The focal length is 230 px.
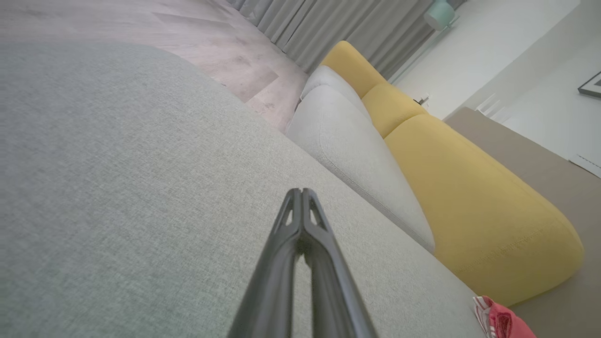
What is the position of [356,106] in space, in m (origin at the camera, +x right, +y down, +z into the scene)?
(0.414, -0.531, 1.677)

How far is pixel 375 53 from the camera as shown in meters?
3.212

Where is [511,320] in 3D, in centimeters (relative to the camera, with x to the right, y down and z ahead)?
(36.3, 24.5, 37.1)

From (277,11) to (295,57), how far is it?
0.603 m

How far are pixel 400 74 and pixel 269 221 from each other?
3513 mm

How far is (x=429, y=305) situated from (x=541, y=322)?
737 mm

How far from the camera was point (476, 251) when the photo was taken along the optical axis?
69.5cm

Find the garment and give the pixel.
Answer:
(503,324)

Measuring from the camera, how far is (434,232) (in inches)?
32.94

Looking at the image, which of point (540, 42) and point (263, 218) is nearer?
point (263, 218)

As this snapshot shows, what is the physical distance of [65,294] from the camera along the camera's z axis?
104 mm

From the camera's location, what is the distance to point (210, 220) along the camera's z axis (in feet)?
0.589

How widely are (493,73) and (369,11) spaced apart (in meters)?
2.056

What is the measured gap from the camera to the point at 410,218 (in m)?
0.697

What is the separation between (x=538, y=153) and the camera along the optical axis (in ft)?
3.323

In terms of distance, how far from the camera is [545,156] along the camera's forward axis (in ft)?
3.207

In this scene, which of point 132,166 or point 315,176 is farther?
point 315,176

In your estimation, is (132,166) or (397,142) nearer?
(132,166)
